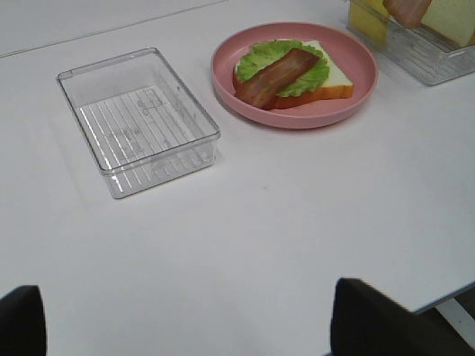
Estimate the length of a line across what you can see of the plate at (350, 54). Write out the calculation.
True span: about 20.2 cm
Edges: (212, 75), (377, 75)
Apparent span = 377 - 212 = 165 px
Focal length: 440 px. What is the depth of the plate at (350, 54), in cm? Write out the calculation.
Distance from the camera = focal length * true span / apparent span = 440 * 20.2 / 165 = 53.9 cm
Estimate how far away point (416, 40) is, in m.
0.568
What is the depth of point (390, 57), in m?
0.618
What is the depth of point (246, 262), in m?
0.411
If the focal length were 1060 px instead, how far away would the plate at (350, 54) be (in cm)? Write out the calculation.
Distance from the camera = focal length * true span / apparent span = 1060 * 20.2 / 165 = 129.8 cm
